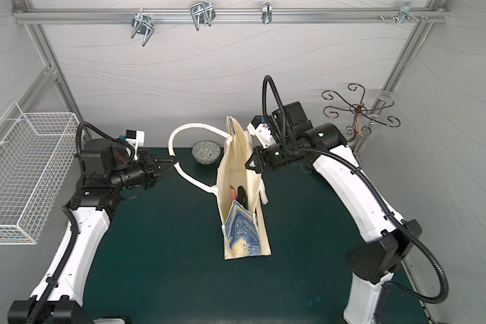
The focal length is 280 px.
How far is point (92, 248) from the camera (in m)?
0.502
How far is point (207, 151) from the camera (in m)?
1.213
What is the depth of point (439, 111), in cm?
82.8
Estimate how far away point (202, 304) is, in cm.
83.1
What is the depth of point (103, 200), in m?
0.554
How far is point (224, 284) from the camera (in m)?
0.872
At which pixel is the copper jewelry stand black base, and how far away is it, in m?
(360, 108), 0.912 m
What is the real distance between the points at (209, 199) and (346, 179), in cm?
32.7
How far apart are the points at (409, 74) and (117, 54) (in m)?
1.000
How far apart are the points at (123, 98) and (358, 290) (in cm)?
97.1
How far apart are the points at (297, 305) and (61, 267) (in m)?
0.665
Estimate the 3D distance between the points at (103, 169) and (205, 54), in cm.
57.8
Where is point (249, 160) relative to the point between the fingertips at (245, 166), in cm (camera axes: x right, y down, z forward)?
0.9, -1.7, -3.1
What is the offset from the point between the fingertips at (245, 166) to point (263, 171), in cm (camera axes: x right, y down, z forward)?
3.4, 1.4, -10.6
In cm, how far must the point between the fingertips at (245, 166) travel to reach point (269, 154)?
12.2
